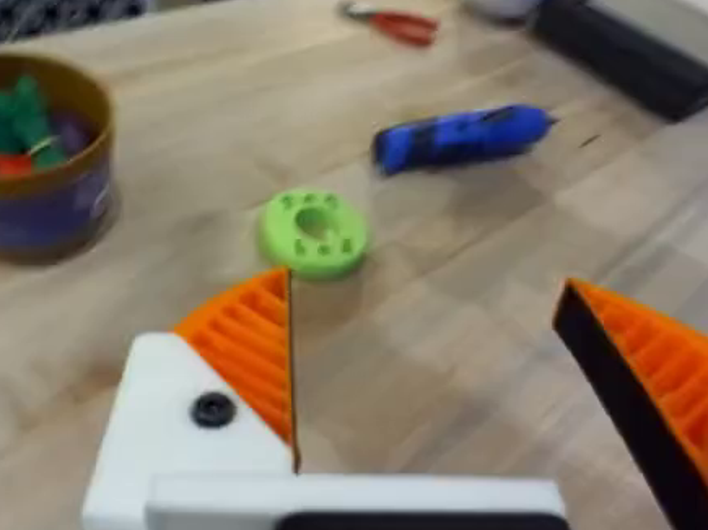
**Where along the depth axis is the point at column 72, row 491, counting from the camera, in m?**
Estimated at 0.324 m.

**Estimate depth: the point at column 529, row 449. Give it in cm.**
It's 42.4 cm away.

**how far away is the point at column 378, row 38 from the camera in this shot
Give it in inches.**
It's 29.7 in away.

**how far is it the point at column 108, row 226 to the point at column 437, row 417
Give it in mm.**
Close to 287 mm.

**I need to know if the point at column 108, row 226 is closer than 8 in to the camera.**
no

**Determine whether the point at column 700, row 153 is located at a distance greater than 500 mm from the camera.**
yes

